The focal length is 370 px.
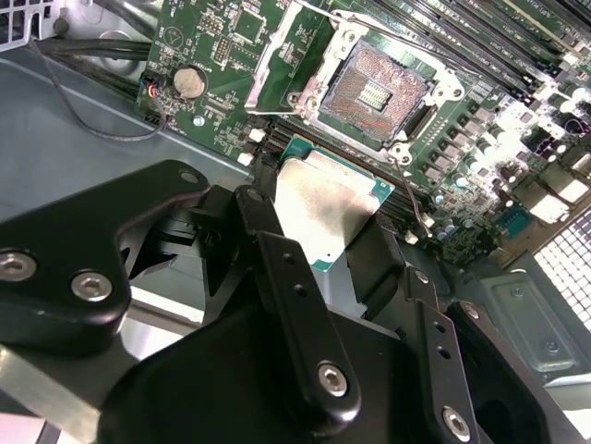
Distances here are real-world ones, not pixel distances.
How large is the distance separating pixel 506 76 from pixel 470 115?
0.031 meters

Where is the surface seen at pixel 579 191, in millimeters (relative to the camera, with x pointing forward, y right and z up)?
(252, 199, 19)

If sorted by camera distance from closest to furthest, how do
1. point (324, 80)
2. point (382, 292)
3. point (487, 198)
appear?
point (382, 292) < point (324, 80) < point (487, 198)

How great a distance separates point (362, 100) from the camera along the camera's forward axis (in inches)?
9.69

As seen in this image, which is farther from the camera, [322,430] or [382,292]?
[382,292]

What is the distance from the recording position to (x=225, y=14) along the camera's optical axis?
0.724 feet

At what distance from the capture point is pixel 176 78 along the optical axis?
23.8 cm

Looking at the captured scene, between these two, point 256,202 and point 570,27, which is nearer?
point 256,202

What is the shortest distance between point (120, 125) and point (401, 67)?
0.616ft

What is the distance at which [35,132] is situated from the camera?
199 mm

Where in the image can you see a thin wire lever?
(416,209)

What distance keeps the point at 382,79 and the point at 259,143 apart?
0.092m

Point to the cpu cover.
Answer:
(267,59)

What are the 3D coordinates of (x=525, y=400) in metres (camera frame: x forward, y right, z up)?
(0.089, 0.057, -0.045)

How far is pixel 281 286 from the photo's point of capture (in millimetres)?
81

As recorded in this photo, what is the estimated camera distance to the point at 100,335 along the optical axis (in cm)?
6.2

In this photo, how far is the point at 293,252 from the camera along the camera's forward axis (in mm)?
95

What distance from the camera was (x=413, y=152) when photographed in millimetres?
269

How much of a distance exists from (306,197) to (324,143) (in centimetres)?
12.4
